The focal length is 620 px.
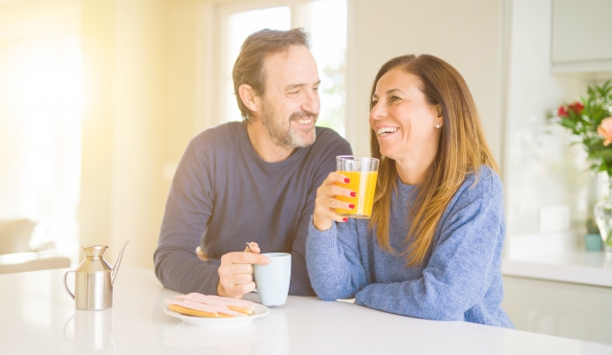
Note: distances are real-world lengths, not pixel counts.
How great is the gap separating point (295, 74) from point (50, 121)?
3436 millimetres

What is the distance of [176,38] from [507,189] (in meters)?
3.32

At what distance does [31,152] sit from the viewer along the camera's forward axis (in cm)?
474

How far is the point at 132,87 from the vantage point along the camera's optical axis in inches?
197

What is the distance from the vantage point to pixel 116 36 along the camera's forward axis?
4.86 meters

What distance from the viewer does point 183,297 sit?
1.28 m

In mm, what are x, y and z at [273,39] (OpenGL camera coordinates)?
(-103, 441, -1991)

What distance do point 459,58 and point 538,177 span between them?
2.27 ft

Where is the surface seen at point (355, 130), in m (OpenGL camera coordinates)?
(0.31, 0.30, -3.96)

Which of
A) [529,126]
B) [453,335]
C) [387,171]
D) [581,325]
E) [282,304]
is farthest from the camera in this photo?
[529,126]

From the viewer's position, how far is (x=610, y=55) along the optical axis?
276 cm

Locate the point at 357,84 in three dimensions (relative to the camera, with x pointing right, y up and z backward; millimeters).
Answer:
(291, 527, -3535)

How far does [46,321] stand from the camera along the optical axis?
1249mm

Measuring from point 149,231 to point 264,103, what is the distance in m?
3.41

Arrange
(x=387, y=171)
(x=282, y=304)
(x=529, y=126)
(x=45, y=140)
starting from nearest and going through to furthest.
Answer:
(x=282, y=304) → (x=387, y=171) → (x=529, y=126) → (x=45, y=140)

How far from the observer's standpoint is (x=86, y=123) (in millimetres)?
4832

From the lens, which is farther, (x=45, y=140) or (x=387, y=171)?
(x=45, y=140)

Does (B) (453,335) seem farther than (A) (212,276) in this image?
No

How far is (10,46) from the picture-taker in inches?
181

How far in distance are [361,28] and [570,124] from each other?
1226 millimetres

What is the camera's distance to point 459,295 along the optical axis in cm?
135

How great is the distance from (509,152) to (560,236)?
570 millimetres

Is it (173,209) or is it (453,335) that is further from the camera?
(173,209)
